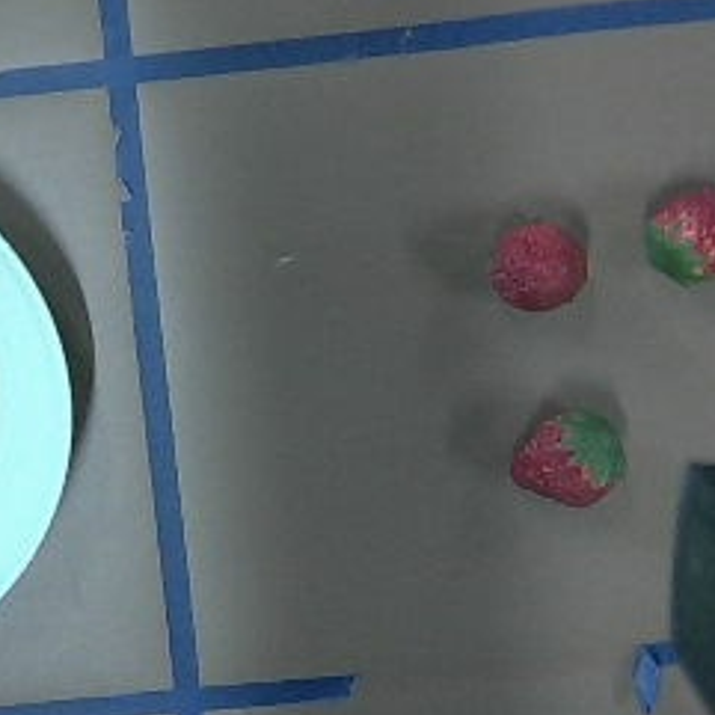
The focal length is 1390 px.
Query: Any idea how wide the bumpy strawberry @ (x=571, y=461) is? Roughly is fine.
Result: Width-wise, the bumpy strawberry @ (x=571, y=461) comes in at 3 cm.
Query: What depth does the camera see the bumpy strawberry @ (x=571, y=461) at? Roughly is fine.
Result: In camera coordinates, the bumpy strawberry @ (x=571, y=461) has a depth of 47 cm.
